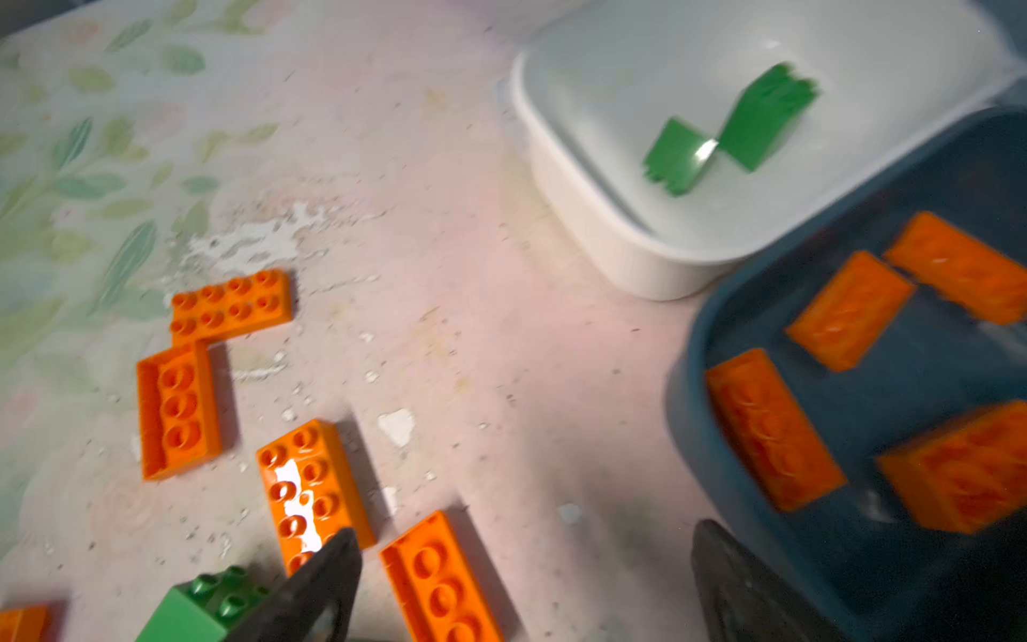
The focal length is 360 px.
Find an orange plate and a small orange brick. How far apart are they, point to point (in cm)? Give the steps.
Orange plate: at (447, 613), depth ≈ 16.0 cm
Small orange brick: at (247, 304), depth ≈ 21.4 cm
Gap in the image plane ≈ 18.5 cm
Depth gap = 21.4 - 16.0 = 5.4 cm
Straight-line distance = √(gap in the image plane² + depth gap²) = √(18.5² + 5.4²) = 19.3 cm
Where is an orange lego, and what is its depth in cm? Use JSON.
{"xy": [782, 451], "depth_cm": 16.8}
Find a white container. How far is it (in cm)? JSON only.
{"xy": [633, 63], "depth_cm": 24.5}
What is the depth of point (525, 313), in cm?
21.7
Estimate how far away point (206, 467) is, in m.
0.19
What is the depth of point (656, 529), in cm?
17.7
